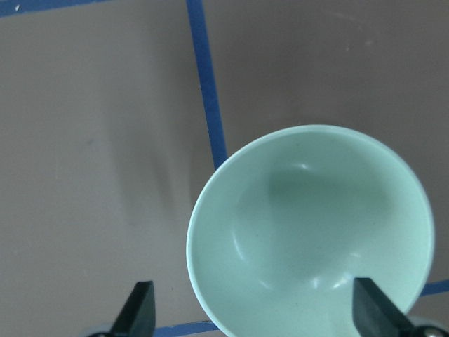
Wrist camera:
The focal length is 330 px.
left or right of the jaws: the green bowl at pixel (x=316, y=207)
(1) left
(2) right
2
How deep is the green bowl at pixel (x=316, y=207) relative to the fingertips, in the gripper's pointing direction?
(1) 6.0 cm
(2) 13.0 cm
1
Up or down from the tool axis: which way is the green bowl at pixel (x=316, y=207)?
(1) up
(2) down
1
